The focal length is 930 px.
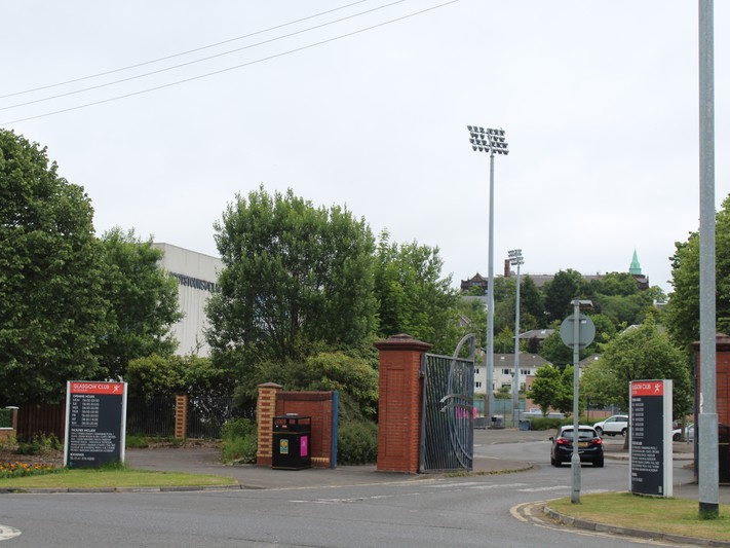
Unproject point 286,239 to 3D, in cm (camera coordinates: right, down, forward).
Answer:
(-296, -132, 3523)

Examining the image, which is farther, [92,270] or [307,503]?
[92,270]

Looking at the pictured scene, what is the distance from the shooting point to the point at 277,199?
36580mm

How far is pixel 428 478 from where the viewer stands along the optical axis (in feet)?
79.5

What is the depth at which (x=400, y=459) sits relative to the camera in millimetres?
24699

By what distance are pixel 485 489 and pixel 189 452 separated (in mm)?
14393

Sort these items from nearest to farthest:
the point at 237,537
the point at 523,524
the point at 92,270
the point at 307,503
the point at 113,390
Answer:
the point at 237,537
the point at 523,524
the point at 307,503
the point at 113,390
the point at 92,270

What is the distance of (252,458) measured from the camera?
27189 mm

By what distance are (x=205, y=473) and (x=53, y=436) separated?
29.8 feet

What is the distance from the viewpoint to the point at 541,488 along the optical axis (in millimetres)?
21901

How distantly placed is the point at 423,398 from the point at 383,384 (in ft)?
3.76

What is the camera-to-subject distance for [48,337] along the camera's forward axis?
85.2 feet

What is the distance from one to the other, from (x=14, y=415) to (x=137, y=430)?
18.3ft

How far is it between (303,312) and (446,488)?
15140 mm

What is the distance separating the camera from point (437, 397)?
84.4 ft

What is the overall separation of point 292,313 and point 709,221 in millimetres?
22253

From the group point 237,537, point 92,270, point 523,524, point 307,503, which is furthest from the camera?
point 92,270

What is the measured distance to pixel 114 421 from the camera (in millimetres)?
23250

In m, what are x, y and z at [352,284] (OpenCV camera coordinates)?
(-0.47, 0.39, 35.22)

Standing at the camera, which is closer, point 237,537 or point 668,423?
point 237,537

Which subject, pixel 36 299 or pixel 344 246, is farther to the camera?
pixel 344 246

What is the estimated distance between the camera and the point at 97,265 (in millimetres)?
28526

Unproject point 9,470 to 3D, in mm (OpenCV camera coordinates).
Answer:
(-8054, 4446, 21118)
